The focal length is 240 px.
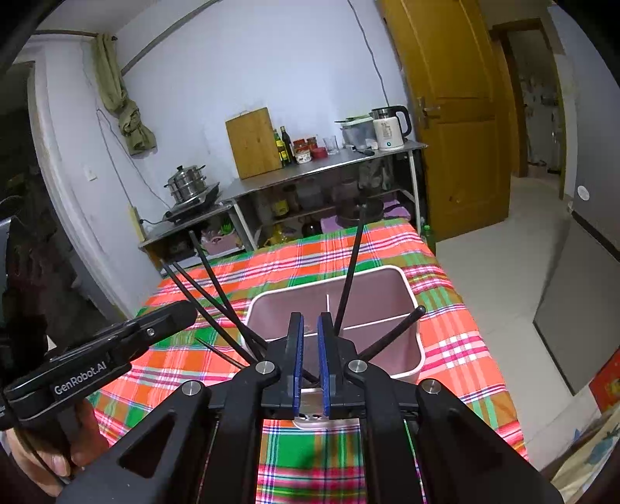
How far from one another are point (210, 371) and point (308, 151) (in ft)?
4.406

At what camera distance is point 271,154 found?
1423 millimetres

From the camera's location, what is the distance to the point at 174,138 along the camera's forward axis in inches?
53.58

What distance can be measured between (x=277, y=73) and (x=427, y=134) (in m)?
1.016

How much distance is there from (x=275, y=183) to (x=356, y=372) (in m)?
1.182

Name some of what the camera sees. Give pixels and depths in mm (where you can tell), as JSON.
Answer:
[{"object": "chopsticks", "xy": [350, 271]}, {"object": "holder", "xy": [387, 294], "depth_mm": 222}]

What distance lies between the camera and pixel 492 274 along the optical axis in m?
1.118

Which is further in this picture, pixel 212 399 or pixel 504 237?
pixel 504 237

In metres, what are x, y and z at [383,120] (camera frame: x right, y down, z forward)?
(0.379, -0.698, 1.006)

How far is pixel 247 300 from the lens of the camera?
0.444 meters

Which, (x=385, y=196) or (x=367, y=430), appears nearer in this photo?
(x=367, y=430)

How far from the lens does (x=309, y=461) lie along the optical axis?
7.54 inches

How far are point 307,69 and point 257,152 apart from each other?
67.3 centimetres

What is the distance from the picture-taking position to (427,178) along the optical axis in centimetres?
125.4

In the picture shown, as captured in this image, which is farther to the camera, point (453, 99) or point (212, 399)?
point (453, 99)

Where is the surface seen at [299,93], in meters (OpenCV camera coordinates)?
(-0.052, -1.081, 1.276)

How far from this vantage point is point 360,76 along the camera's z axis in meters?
1.206

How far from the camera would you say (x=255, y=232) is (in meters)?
1.444
